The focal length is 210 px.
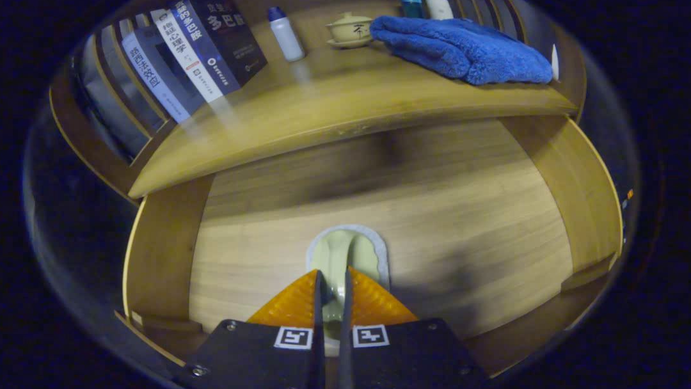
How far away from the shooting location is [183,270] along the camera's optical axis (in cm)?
20.3

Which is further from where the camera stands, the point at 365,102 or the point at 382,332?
the point at 365,102

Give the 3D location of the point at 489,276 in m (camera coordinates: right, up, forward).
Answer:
(0.139, -0.089, 0.150)

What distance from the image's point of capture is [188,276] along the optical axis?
207mm

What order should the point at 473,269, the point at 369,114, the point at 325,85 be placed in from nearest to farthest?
the point at 369,114 → the point at 473,269 → the point at 325,85

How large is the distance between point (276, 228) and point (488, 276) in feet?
0.773

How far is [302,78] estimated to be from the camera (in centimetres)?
21.4

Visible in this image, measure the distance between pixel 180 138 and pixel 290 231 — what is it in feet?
0.661

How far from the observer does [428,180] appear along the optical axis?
22.6 cm

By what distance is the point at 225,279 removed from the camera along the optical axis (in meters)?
0.202

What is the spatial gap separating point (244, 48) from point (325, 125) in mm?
300

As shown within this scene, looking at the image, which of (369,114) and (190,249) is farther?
(190,249)

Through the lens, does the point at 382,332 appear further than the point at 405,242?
No

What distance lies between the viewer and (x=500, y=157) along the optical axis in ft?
0.715

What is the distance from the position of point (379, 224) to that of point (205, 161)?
0.179 meters

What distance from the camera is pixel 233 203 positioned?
0.267 metres

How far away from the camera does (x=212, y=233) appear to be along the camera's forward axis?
24.5cm

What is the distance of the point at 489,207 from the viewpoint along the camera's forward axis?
0.622 ft

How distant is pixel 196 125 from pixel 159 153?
7.3 centimetres

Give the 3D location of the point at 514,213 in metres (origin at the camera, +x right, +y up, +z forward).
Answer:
(0.188, -0.024, 0.176)

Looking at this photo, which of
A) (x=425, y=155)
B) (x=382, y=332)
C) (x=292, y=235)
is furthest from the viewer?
(x=425, y=155)

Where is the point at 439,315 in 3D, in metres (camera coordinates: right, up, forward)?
(0.085, -0.122, 0.142)

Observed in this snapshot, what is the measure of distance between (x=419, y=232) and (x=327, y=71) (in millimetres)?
232
